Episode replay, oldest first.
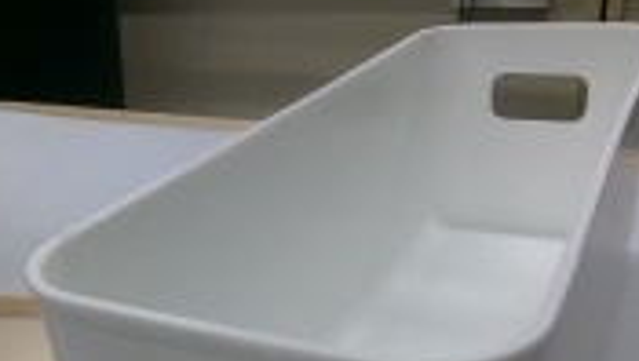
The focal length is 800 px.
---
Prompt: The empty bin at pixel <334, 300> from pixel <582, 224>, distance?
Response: 15.6 cm

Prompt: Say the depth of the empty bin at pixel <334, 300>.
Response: 30.0 cm

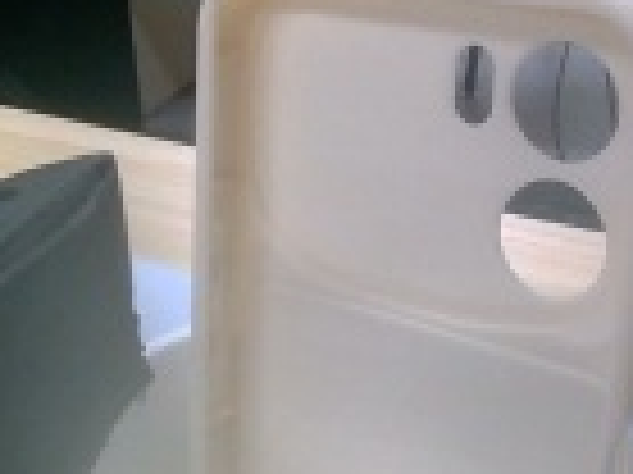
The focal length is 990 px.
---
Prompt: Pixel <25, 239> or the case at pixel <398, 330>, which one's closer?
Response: pixel <25, 239>

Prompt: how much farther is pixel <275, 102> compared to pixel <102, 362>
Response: 7.6 cm

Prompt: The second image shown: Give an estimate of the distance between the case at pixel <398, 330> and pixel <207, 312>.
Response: 3.4 cm

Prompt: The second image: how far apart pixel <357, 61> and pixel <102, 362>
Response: 8.1 cm

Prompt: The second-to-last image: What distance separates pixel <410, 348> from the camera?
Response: 30.0 cm

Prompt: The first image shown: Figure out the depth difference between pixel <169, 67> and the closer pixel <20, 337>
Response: 157.3 cm

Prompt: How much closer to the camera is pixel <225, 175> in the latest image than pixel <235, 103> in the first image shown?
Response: 166.8 cm

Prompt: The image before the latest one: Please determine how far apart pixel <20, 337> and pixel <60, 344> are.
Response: 18.3 cm

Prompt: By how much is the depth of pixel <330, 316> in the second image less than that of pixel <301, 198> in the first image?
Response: 8.8 cm

